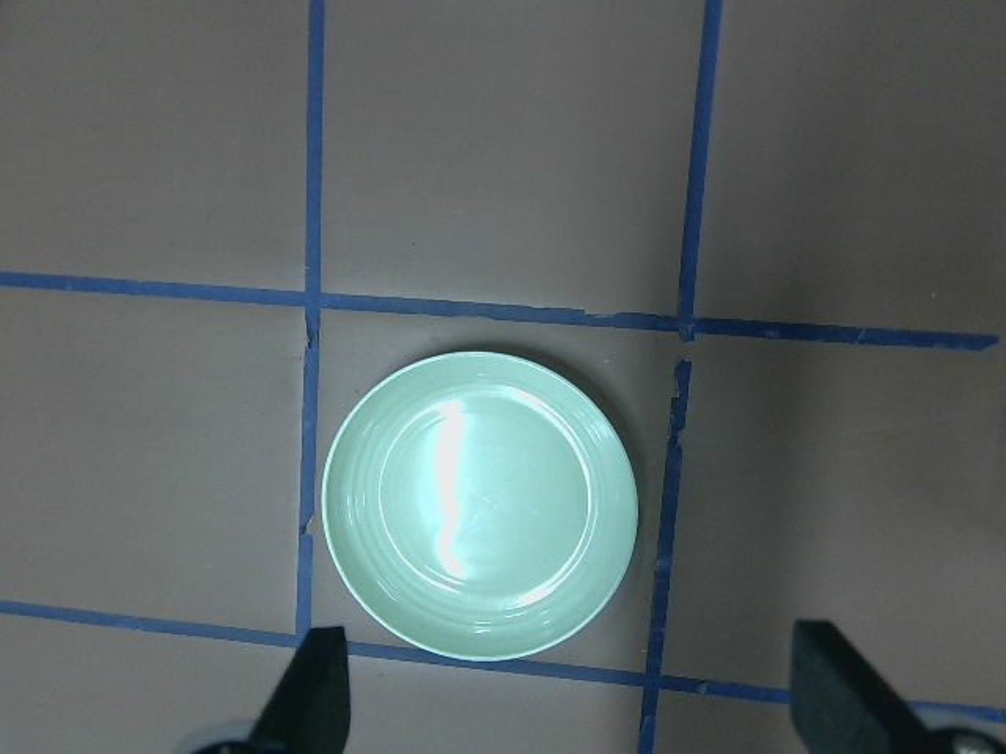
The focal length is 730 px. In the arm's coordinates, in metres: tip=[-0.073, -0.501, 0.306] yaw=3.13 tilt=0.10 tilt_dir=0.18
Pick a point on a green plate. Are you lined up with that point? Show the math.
Green plate: at (481, 503)
Spot straight below the gripper: (575, 409)
Error right in the image ≈ -0.062 m
Error up in the image ≈ -0.064 m
Image right, in the arm's axes = (cos(yaw), sin(yaw)) = (cos(3.13), sin(3.13)) = (-1.000, 0.012)
Image up, in the arm's axes = (-sin(yaw), cos(yaw)) = (-0.012, -1.000)
Move = error right · image right + error up · image up = -0.062 · (-1.000, 0.012) + (-0.064) · (-0.012, -1.000) = (0.063, 0.063) m
New position = tip + move = (-0.073, -0.501) + (0.063, 0.063) = (-0.010, -0.438) m
Length of the move = √(0.063² + 0.063²) = 0.089 m
Lined up (within 0.02 m)? 0.089 ≥ 0.02, so no
